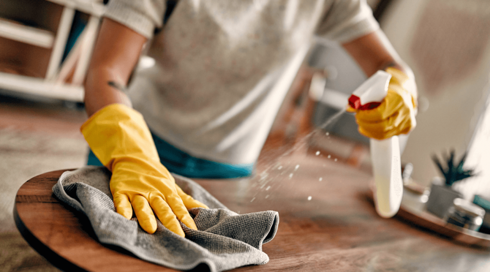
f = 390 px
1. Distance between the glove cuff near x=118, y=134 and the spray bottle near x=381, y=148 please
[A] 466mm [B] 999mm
[A] 466mm
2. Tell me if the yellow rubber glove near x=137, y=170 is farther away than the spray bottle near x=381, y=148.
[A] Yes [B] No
[B] No
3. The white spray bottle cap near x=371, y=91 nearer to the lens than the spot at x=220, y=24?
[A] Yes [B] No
[A] Yes
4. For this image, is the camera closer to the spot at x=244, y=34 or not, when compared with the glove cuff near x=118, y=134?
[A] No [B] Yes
[A] No
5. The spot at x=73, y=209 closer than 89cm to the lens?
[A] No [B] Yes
[B] Yes
